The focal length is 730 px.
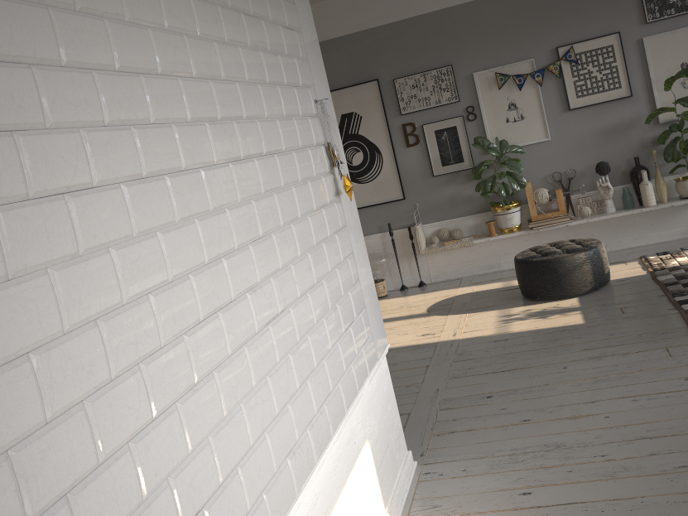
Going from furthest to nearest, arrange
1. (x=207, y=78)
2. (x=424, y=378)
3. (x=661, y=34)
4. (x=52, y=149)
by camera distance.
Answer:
(x=661, y=34) > (x=424, y=378) > (x=207, y=78) > (x=52, y=149)

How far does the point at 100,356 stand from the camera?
1.37 meters

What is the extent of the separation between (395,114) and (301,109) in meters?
4.55

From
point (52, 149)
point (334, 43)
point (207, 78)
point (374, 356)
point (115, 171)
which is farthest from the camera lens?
point (334, 43)

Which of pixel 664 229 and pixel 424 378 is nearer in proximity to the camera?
pixel 424 378

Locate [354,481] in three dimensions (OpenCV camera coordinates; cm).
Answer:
(4, 80, 270)

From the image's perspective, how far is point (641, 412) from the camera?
11.4 ft

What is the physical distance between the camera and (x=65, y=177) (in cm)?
135

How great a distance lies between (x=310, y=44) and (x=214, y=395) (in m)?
1.83

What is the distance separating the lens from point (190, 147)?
1.84m

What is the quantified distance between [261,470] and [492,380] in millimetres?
2671

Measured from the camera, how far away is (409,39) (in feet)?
23.1

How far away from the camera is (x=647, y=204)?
654 cm

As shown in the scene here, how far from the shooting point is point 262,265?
2.17 meters

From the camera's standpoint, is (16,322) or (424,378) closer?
(16,322)

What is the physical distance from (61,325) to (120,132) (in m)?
0.47

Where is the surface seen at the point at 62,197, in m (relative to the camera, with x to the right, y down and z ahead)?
(-0.51, -0.11, 1.34)

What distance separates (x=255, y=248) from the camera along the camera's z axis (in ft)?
7.02

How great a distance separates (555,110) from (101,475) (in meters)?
6.29

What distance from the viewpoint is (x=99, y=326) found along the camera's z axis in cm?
139

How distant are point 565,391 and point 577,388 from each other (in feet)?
0.21

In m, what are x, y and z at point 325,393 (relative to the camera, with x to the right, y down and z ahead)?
(-0.06, 0.45, 2.49)
